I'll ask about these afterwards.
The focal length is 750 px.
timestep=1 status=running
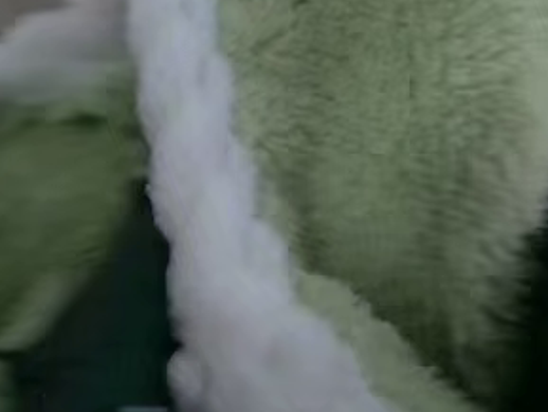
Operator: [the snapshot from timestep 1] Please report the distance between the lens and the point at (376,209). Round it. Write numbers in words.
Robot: seven centimetres
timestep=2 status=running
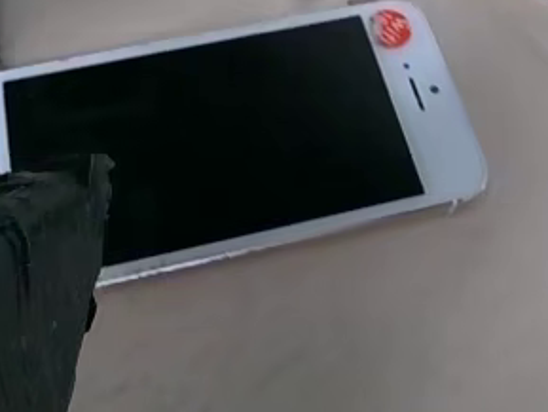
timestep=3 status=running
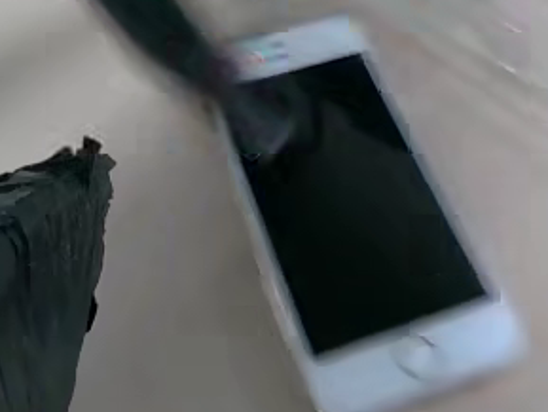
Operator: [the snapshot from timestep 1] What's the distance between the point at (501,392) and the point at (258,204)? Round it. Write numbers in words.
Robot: three centimetres
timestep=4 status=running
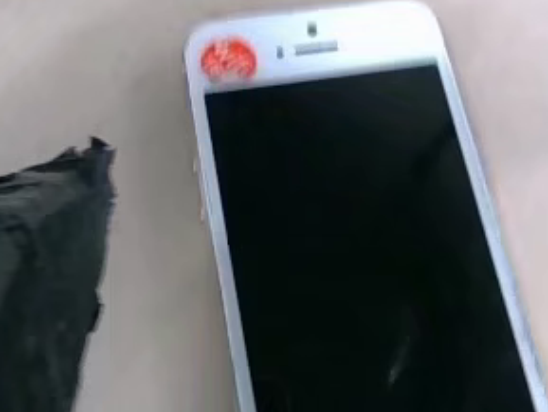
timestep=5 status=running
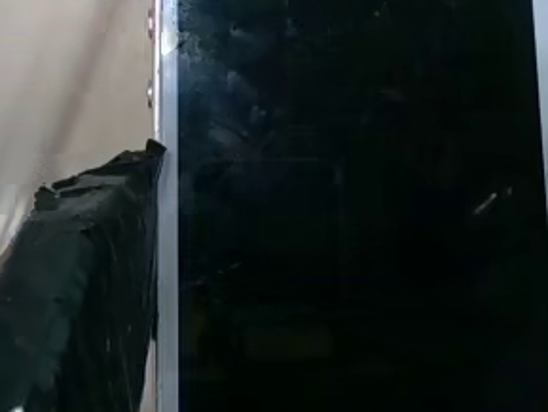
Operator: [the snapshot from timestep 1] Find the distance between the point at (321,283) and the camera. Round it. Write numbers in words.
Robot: seven centimetres
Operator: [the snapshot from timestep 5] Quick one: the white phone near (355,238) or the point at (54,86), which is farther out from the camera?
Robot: the point at (54,86)
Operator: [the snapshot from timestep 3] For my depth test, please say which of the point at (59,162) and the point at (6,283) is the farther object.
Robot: the point at (59,162)
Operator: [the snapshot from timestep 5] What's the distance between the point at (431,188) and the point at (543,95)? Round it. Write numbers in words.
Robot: two centimetres
